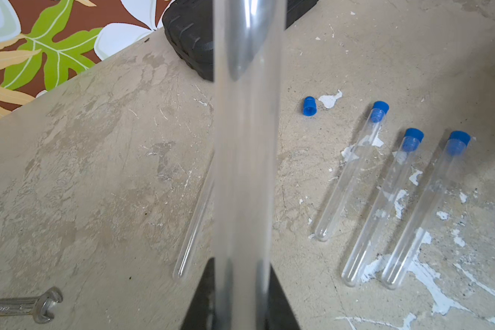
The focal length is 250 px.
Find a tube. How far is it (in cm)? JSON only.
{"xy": [405, 253], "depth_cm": 21.9}
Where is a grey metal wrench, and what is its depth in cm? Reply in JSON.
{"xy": [8, 306], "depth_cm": 26.4}
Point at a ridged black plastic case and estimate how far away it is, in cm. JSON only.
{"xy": [188, 19], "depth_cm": 35.3}
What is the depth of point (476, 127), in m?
0.26
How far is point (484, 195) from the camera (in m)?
0.23
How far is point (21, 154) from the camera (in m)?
0.38
